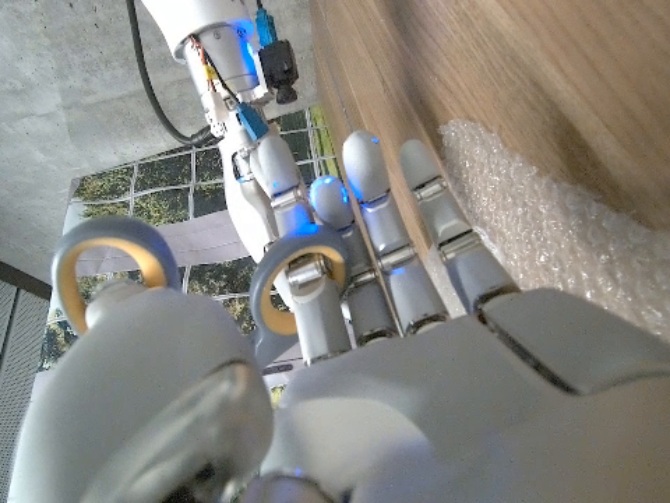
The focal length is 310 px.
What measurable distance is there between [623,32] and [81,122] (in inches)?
49.55

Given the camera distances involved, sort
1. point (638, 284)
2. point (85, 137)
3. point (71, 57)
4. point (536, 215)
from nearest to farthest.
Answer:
point (638, 284), point (536, 215), point (71, 57), point (85, 137)

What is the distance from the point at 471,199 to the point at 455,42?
11.5 centimetres

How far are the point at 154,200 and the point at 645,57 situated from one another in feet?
3.504

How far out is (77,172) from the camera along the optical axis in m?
1.079

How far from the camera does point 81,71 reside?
0.842 meters

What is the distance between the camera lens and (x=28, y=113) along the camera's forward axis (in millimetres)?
886

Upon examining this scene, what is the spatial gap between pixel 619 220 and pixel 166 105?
114.8 cm

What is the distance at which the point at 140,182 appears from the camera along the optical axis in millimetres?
984

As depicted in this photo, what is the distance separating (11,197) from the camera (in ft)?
3.567

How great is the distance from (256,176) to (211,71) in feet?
0.262

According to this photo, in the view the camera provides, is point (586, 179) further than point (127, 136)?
No

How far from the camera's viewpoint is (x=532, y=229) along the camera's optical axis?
0.214 metres

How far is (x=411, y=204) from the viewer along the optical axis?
42.4cm

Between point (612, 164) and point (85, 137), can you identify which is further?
point (85, 137)

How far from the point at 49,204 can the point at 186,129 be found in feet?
2.121

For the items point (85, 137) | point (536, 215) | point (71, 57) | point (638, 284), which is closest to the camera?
point (638, 284)

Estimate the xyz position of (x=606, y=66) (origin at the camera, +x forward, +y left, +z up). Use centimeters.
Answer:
(15.0, -12.2, 7.6)

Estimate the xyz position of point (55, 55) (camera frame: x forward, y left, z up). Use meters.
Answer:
(0.794, 0.744, 0.478)

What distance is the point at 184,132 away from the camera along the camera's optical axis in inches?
42.15

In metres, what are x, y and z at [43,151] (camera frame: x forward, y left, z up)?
(0.987, 0.971, 0.305)

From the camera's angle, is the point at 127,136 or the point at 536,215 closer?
the point at 536,215

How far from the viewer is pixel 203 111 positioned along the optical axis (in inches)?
40.59
